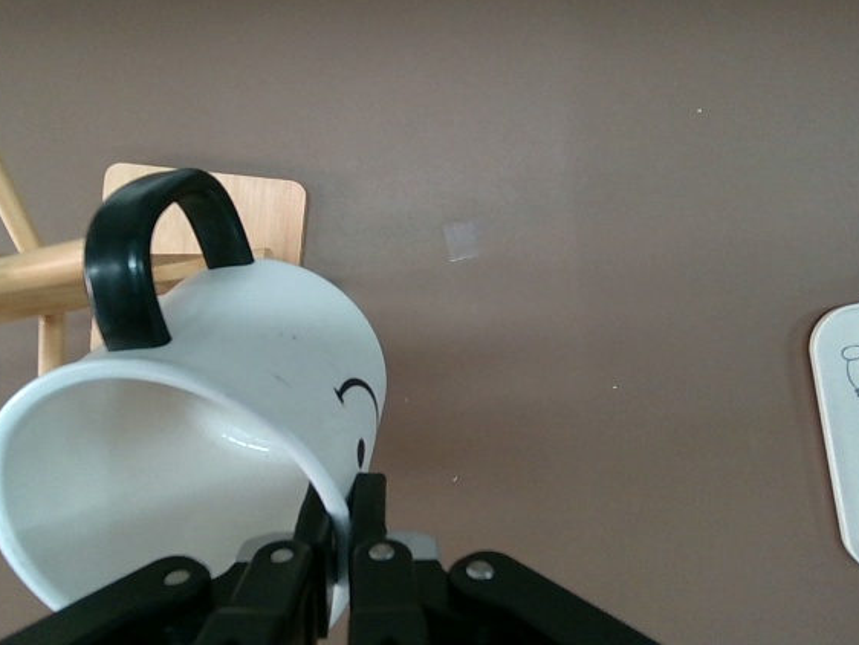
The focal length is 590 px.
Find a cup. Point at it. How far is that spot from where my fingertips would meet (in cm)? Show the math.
Where the fingertips would meet: at (348, 508), depth ≈ 16.4 cm
Cup: at (230, 396), depth ≈ 12.5 cm
Ahead = object depth - fingertip depth = 12.5 - 16.4 = -3.9 cm
Right of the fingertips ≈ -2.2 cm
Down from the fingertips ≈ -3.9 cm
Distance = sqrt(ahead^2 + right^2 + down^2) = sqrt((-3.9)^2 + (-2.2)^2 + (-3.9)^2) = 5.9 cm
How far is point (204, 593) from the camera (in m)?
0.109
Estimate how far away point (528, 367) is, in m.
0.474
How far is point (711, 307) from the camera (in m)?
0.472
